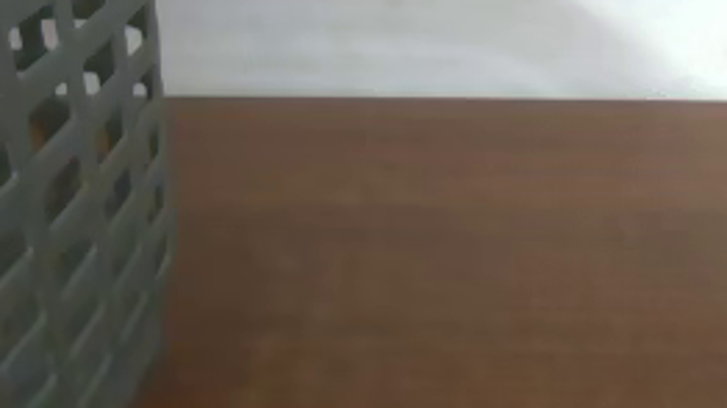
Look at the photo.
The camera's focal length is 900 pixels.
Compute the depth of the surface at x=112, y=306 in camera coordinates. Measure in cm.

33.0 centimeters.

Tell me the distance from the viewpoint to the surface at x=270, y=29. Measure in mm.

634 millimeters.

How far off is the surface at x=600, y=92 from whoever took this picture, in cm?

61.5 centimeters.

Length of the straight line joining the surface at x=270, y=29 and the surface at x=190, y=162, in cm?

12.5 centimeters.

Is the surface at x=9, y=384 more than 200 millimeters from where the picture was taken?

Yes.

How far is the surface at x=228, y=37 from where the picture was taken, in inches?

25.2 inches.

